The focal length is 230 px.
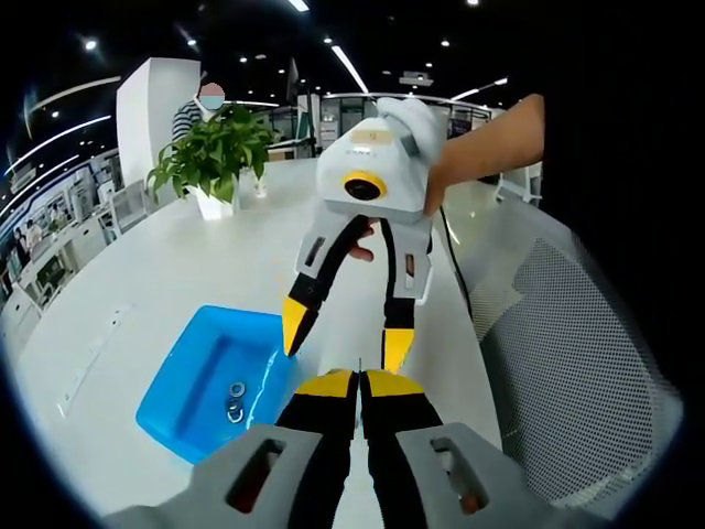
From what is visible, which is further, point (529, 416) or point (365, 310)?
point (365, 310)

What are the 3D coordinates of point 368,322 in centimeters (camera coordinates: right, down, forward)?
(1.5, 7.2, 28.8)

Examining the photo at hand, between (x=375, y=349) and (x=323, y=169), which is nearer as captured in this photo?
(x=323, y=169)

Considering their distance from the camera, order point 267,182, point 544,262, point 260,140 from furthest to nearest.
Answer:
point 267,182
point 260,140
point 544,262

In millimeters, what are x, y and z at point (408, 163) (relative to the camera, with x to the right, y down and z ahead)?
(30, -60, 125)

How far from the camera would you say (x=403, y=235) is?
17.5 centimetres

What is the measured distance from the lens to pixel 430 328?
10.78 inches

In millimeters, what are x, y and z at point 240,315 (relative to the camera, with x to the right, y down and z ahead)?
(-126, 54, 227)

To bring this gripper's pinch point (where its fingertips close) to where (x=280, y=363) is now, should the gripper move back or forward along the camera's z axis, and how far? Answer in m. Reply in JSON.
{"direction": "forward", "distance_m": 0.083}

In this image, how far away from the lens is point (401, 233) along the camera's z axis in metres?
0.176

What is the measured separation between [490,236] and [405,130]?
271 millimetres

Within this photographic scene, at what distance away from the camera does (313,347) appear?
25.4 cm

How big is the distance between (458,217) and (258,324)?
2.872m

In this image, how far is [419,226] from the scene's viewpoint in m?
0.175

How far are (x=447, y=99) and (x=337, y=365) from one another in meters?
6.695

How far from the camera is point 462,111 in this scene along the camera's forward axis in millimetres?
4618

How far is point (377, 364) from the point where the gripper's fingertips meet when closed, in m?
0.130

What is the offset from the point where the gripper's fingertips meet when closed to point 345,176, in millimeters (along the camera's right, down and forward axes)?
(-10, -111, 17)

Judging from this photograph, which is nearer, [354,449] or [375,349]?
[354,449]

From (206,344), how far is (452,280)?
1.198 ft

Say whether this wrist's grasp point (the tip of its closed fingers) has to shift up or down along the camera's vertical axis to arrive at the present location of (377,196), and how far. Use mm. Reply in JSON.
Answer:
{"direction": "up", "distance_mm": 102}

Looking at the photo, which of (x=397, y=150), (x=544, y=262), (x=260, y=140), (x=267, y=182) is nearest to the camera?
(x=397, y=150)

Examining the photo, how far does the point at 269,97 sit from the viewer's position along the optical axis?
421.0 centimetres

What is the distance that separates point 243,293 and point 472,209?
10.708ft

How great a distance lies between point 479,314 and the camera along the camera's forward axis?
0.311 meters

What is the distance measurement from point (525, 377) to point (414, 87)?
21.280 feet

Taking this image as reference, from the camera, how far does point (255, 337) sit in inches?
9.49
